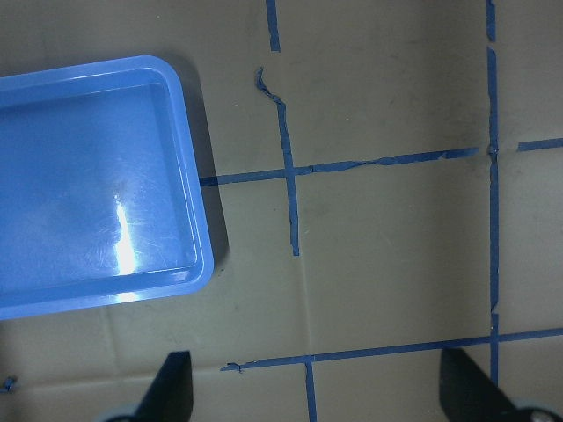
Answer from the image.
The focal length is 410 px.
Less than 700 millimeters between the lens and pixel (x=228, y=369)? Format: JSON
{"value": true}
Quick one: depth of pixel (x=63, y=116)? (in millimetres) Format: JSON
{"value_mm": 461}
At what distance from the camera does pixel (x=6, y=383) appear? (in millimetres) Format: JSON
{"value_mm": 525}
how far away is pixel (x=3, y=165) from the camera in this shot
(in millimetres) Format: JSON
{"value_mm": 471}
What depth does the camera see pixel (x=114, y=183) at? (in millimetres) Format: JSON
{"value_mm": 476}
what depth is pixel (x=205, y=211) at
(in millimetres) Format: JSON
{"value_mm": 483}
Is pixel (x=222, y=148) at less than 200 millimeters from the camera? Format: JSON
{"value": false}
